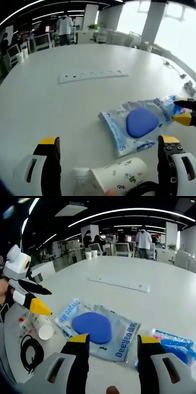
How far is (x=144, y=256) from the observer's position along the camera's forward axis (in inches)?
85.97

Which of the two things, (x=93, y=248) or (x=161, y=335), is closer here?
(x=161, y=335)

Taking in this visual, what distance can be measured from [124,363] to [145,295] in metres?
0.236

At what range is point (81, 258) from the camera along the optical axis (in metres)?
4.235

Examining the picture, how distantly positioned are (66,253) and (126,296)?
5456mm

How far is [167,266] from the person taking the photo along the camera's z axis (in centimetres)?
51.3

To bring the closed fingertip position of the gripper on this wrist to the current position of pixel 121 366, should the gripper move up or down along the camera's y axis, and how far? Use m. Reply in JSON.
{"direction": "down", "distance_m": 0.078}

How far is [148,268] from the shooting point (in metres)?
0.482

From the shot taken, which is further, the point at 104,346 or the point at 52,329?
the point at 52,329

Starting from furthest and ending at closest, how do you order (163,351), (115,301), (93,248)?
(93,248), (115,301), (163,351)

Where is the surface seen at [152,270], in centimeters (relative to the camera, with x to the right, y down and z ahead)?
(34.6, -17.3, 46.0)

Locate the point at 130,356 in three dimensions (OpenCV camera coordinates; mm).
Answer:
(59, 121, 133)

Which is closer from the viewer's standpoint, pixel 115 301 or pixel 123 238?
pixel 115 301

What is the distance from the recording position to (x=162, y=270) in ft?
1.453

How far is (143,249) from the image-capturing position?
204.7 centimetres

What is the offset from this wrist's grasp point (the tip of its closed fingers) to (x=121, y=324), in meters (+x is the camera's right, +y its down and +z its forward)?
(0.022, 0.009, 0.064)

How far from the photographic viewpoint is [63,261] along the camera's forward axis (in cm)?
443.0

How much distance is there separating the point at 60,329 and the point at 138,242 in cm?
282.8

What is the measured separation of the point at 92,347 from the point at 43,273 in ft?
6.862

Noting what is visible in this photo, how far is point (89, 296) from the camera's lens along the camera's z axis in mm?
321

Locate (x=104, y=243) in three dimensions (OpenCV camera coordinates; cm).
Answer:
(17.0, -191.2, 269.8)

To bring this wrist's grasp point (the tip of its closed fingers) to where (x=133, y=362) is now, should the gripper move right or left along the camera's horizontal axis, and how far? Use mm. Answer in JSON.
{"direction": "right", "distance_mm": 31}

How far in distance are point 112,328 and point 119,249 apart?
2494mm

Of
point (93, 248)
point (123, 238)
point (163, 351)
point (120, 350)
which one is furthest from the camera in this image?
point (93, 248)

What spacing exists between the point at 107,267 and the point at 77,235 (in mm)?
5661

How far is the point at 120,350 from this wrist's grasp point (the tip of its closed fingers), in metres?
0.050

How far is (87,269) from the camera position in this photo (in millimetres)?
601
